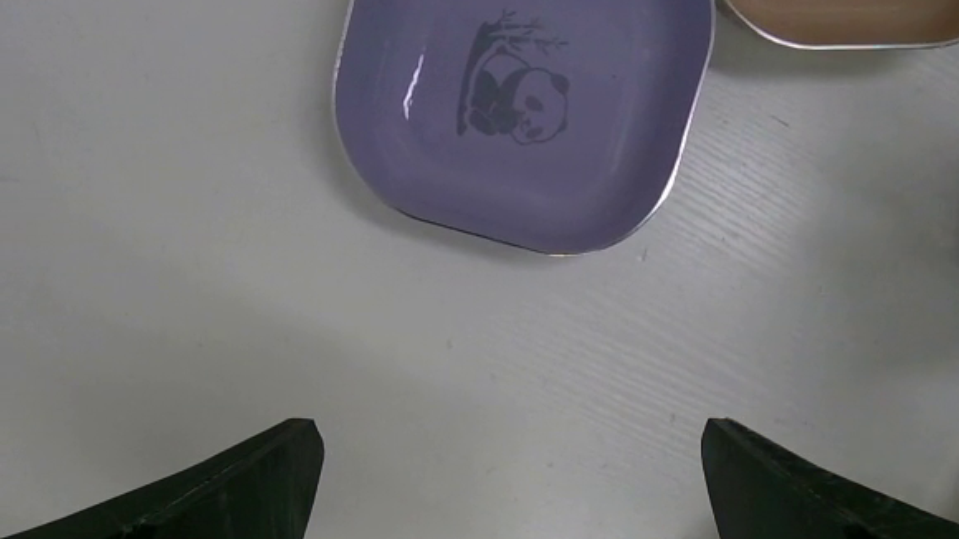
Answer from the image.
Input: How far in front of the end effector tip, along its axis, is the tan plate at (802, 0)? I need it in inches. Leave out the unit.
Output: 8.8
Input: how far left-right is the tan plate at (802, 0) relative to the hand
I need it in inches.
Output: right by 5.0
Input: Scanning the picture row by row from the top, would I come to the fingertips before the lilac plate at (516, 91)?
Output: no
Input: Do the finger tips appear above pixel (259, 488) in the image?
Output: yes
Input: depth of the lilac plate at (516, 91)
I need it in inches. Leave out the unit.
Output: 11.4
